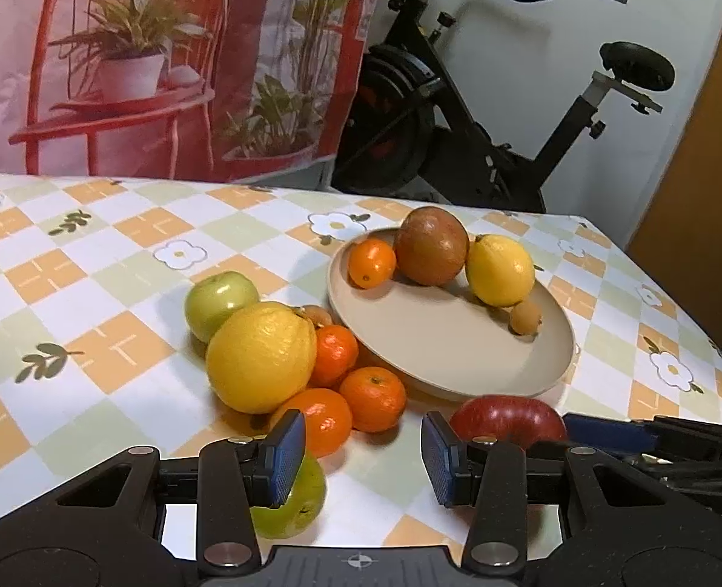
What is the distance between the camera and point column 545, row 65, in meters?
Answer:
1.154
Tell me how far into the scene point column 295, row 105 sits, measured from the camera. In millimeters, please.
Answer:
1043
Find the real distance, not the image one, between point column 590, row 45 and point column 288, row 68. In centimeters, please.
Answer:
86.1
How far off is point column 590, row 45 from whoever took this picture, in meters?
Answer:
1.056
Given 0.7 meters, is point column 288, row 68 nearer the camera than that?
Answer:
No.
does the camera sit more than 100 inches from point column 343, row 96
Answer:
No.
